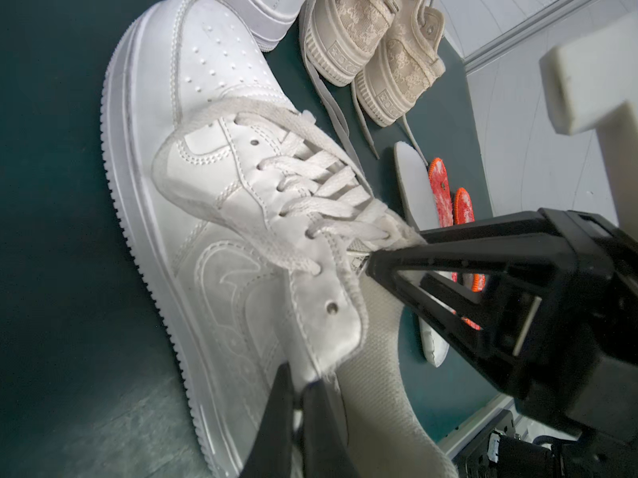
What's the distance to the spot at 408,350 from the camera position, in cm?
30.8 centimetres
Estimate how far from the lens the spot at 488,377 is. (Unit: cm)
13.9 centimetres
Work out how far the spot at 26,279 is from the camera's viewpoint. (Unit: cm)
10.8 centimetres
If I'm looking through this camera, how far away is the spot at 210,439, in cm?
13.4 centimetres
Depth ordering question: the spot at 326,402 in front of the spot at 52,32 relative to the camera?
yes
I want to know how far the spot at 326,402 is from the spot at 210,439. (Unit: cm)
9.4 centimetres
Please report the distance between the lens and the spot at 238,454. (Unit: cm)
12.4 centimetres
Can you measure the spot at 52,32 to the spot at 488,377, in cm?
27.6 centimetres
